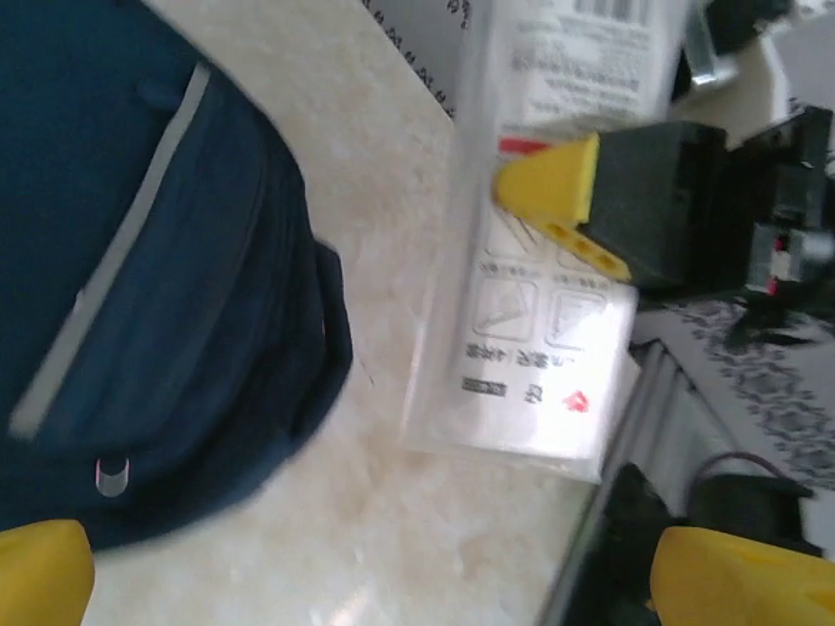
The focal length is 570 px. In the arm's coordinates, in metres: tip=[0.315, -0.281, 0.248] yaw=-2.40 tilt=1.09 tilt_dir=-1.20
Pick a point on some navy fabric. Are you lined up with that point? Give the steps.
Navy fabric: at (212, 361)
Where the gripper would land, going straight down: (82, 621)
Gap right in the picture ≈ 0.017 m
Gap up in the picture ≈ 0.110 m
Picture right, in the arm's axes = (cos(yaw), sin(yaw)) = (cos(-2.40), sin(-2.40)) = (-0.737, -0.675)
Picture up, in the arm's axes = (-sin(yaw), cos(yaw)) = (0.675, -0.737)
Move = gap right · picture right + gap up · picture up = 0.017 · (-0.737, -0.675) + 0.110 · (0.675, -0.737) = (0.062, -0.093) m
Goal = tip + move = (0.315, -0.281) + (0.062, -0.093) = (0.377, -0.374) m
Distance to move = √(0.062² + (-0.093)²) = 0.112 m
Lined up (within 0.02 m)? 0.112 ≥ 0.02, so no
